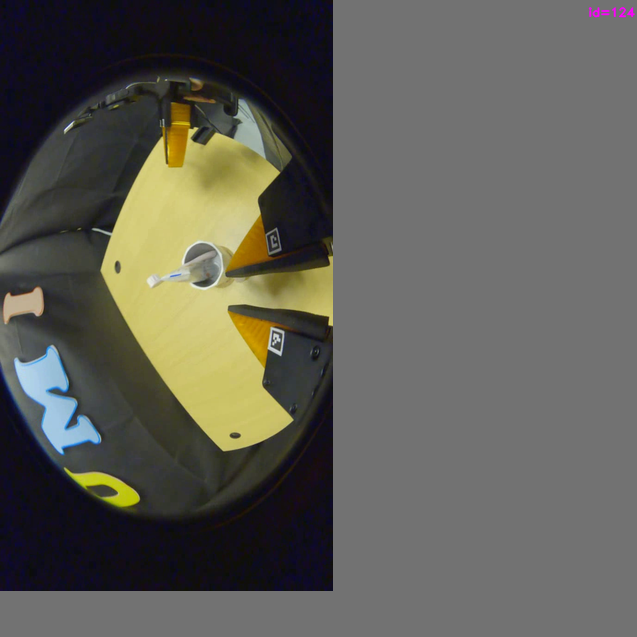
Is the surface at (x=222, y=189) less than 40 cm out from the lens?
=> Yep
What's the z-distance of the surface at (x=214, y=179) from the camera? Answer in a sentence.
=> Looking through the camera, the surface at (x=214, y=179) is about 26.8 cm away.
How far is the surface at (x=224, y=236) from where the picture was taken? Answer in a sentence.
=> Measured from the camera, the surface at (x=224, y=236) is 28.8 cm away.
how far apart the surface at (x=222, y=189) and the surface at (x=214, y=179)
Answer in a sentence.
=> The vector from the surface at (x=222, y=189) to the surface at (x=214, y=179) has a length of 3.9 cm.
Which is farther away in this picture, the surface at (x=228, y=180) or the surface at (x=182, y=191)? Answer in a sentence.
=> Measured from the camera, the farther of the surface at (x=228, y=180) and the surface at (x=182, y=191) is the surface at (x=182, y=191).
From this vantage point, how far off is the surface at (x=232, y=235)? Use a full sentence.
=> The camera's distance to the surface at (x=232, y=235) comes out to 27.7 cm.
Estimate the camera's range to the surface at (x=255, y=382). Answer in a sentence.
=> From where the picture was taken, the surface at (x=255, y=382) is about 27.6 cm away.
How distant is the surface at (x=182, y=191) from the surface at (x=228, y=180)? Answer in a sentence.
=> The distance separating the surface at (x=228, y=180) and the surface at (x=182, y=191) is roughly 14.6 cm.
